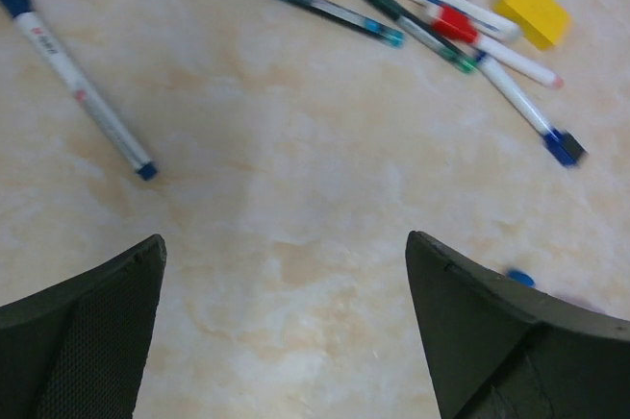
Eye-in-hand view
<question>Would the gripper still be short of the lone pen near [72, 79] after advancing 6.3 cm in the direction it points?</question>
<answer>Yes</answer>
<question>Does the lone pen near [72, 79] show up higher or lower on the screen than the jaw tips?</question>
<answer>Higher</answer>
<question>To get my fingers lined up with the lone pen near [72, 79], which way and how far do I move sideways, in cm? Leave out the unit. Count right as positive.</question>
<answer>-10.9</answer>
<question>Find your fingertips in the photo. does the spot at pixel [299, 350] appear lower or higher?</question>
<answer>Lower</answer>
